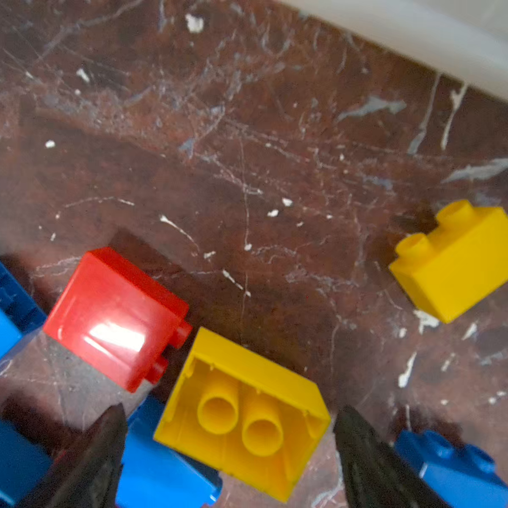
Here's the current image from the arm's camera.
The yellow brick located at (252,374) — how much sideways and how much up or down to line up? Reply in plain English.
In the plane perpendicular to the gripper's axis, the tool must move to align with the yellow brick located at (252,374) by 0.4 inches to the right and 0.6 inches up.
